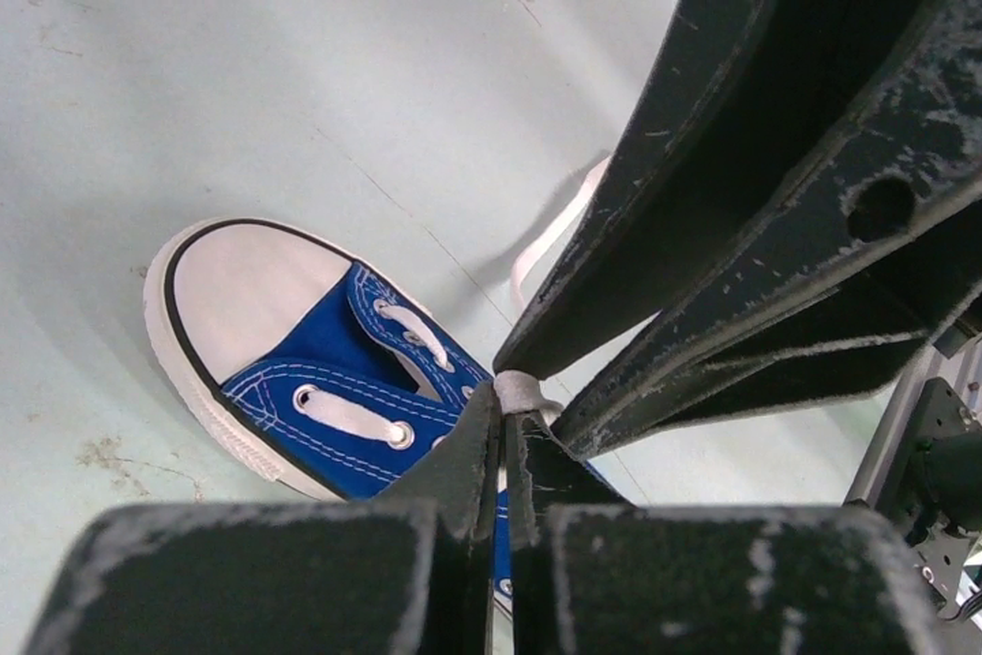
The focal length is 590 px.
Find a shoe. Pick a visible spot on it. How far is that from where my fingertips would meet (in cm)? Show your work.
Where the fingertips would meet: at (504, 398), depth ≈ 14.9 cm
Shoe: at (319, 371), depth ≈ 19.8 cm
Ahead = object depth - fingertip depth = 19.8 - 14.9 = 4.9 cm
Right of the fingertips ≈ -6.3 cm
Down from the fingertips ≈ -0.3 cm
Distance = sqrt(ahead^2 + right^2 + down^2) = sqrt(4.9^2 + (-6.3)^2 + (-0.3)^2) = 8.0 cm
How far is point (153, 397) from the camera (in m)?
0.212
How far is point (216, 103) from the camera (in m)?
0.270
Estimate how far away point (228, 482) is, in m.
0.214
